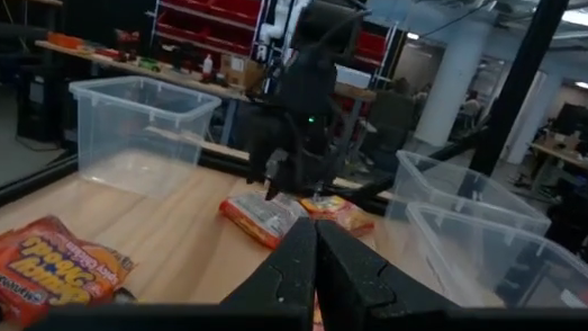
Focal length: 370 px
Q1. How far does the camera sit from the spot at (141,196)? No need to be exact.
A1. I'd say 58 cm.

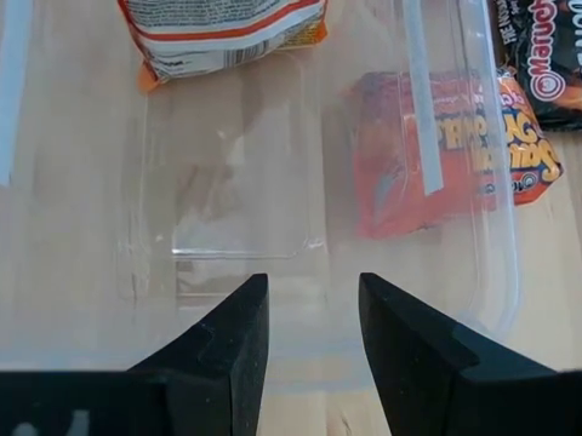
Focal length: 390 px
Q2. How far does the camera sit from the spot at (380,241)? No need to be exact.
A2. I'd say 28 cm.

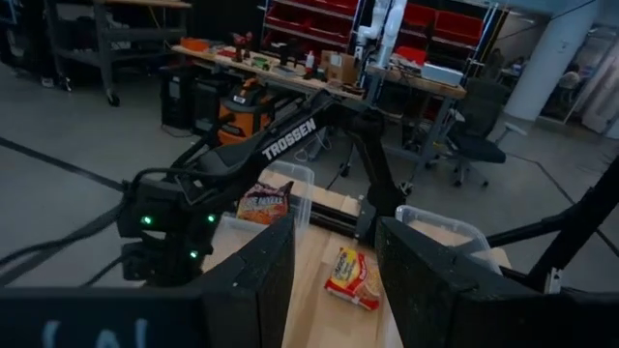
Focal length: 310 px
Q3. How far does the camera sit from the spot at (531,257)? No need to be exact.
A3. I'd say 229 cm.

